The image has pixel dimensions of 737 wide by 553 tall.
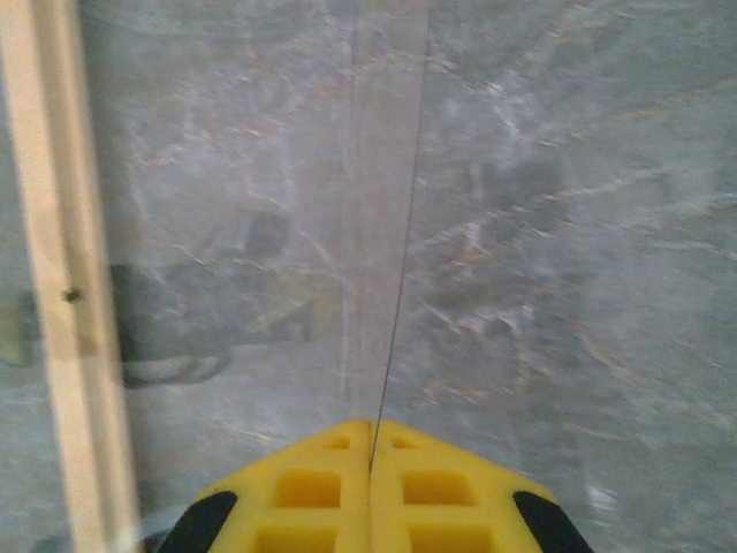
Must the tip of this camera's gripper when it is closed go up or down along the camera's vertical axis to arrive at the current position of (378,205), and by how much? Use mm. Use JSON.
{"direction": "up", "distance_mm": 58}

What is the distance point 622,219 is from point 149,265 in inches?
7.04

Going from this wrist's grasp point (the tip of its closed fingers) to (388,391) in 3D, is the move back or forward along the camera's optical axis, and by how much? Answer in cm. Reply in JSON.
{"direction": "forward", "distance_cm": 7.4}

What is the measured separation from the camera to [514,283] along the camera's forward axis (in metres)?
0.148

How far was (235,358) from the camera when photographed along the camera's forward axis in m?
0.184

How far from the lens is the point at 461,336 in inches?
6.15

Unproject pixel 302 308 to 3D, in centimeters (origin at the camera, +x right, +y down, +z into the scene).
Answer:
(-2.7, 1.3, 17.2)

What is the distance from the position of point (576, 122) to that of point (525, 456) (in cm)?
11.2

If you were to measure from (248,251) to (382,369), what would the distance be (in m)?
0.068

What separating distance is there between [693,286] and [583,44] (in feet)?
0.260

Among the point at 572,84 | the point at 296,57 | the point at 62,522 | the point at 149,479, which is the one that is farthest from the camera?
the point at 62,522

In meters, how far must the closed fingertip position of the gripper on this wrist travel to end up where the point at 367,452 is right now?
0.018

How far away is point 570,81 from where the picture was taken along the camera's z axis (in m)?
0.134

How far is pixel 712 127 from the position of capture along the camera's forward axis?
12.6cm

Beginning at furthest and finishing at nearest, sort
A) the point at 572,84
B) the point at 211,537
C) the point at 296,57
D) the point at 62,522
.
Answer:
the point at 62,522, the point at 296,57, the point at 572,84, the point at 211,537

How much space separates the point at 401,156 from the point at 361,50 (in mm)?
38

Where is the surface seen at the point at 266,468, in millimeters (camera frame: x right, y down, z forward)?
(-17, 31, 71)

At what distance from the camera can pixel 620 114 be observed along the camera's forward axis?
0.432 ft

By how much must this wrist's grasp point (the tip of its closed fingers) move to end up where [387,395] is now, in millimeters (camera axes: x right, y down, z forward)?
(5, 11, 74)

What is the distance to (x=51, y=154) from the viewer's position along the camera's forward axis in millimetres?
165

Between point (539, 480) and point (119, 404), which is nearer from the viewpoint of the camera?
point (539, 480)

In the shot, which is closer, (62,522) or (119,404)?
(119,404)

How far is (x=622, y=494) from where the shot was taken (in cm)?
14.9

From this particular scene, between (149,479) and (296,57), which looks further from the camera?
(149,479)

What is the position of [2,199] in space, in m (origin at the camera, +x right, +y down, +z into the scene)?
(-0.172, -0.034, 0.207)

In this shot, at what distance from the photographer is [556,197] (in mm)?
140

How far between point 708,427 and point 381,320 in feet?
0.357
